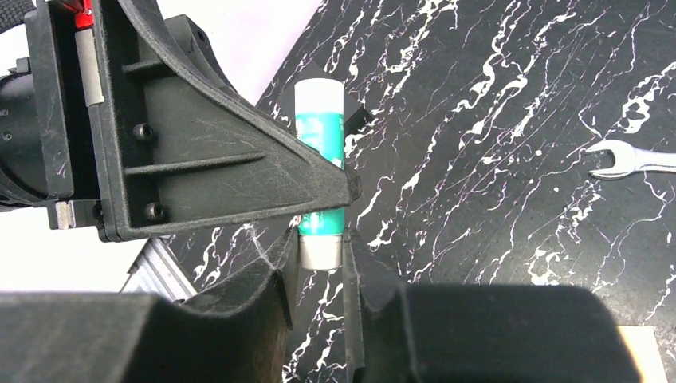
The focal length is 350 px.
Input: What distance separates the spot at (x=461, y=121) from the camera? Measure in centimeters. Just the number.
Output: 46.5
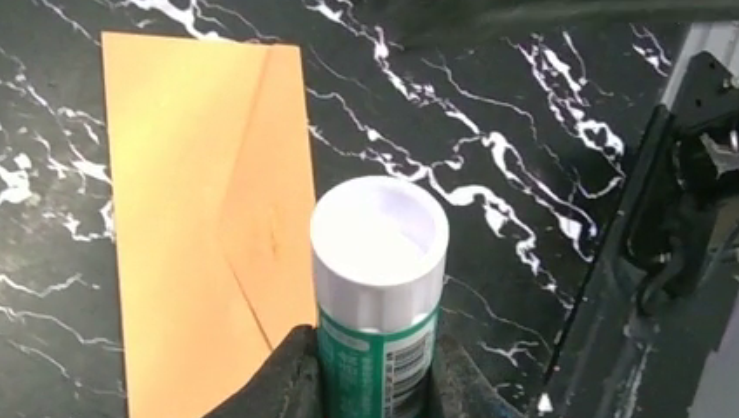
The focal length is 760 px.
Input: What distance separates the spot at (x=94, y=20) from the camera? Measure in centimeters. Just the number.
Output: 40.2
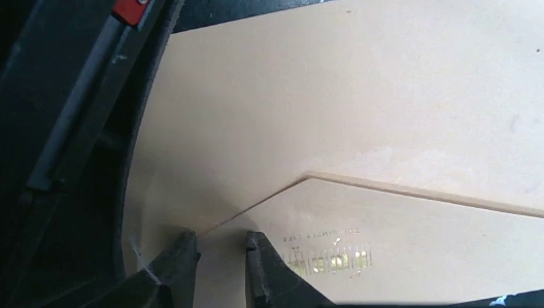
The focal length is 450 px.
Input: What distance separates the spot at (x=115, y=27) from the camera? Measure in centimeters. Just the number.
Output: 6.9
